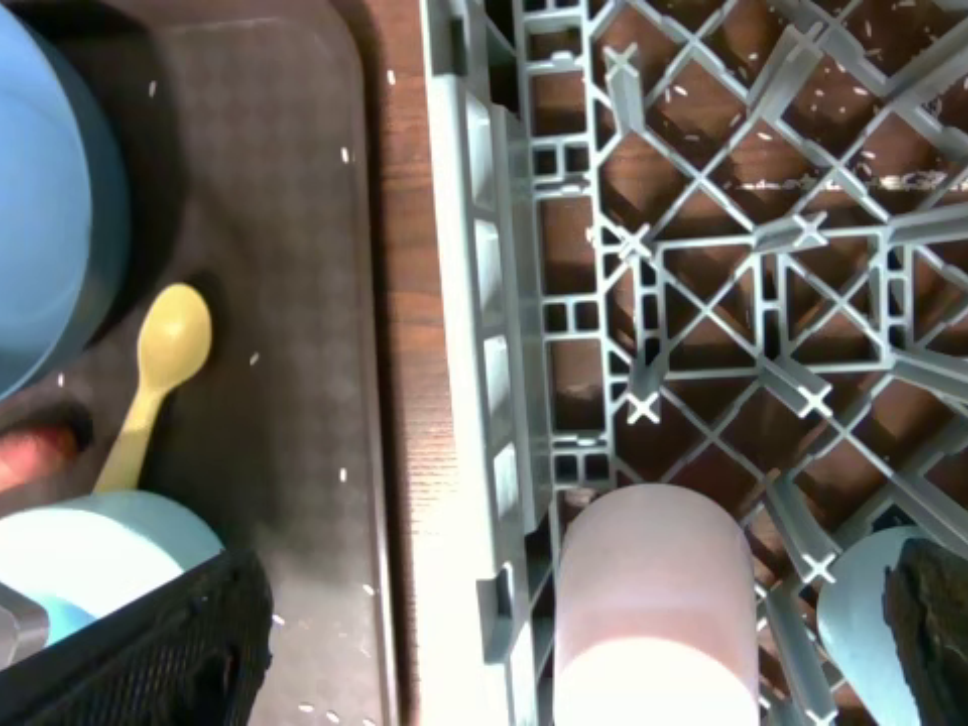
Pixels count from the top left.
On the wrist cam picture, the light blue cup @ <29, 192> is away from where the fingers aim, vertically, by 13 mm up.
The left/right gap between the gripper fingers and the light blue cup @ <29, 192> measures 270 mm left.
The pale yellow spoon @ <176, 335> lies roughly 290 mm from the fingertips.
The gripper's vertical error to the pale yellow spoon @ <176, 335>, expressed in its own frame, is 48 mm down.
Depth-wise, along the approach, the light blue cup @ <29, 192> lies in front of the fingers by 255 mm.
